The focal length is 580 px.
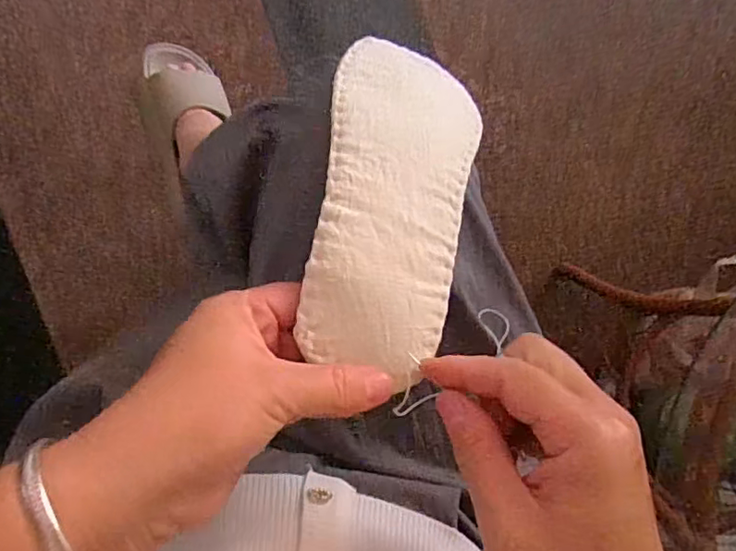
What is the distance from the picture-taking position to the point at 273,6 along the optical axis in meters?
0.928

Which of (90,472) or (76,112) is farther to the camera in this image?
(76,112)

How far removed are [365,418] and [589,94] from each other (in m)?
0.802

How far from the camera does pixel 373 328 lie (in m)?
0.249

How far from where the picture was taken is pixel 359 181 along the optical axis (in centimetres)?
26.8

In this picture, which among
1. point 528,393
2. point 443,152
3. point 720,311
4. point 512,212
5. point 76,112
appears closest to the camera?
point 528,393

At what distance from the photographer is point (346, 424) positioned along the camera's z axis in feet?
1.048

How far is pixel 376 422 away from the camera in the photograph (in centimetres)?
31.8

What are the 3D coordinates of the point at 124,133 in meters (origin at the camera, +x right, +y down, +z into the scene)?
(-0.386, -0.225, 0.911)

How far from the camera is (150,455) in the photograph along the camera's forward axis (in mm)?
190

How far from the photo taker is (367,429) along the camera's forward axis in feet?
1.039

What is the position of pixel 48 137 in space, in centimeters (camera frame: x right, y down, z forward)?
(-49.3, -21.3, 88.8)

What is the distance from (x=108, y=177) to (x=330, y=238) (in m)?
0.769

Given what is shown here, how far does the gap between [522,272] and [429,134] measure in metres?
0.766

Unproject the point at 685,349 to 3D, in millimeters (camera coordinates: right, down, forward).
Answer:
(447, 105, 809)

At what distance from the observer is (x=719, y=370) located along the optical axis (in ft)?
2.545

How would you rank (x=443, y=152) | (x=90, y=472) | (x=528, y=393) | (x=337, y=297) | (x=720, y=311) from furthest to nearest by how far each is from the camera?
(x=720, y=311) > (x=443, y=152) > (x=337, y=297) > (x=528, y=393) > (x=90, y=472)

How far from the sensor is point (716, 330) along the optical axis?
0.762m

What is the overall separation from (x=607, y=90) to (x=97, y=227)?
2.727 ft

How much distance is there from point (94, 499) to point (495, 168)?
0.919m

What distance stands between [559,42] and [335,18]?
0.374 m

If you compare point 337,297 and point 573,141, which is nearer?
point 337,297

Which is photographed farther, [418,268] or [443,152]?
[443,152]
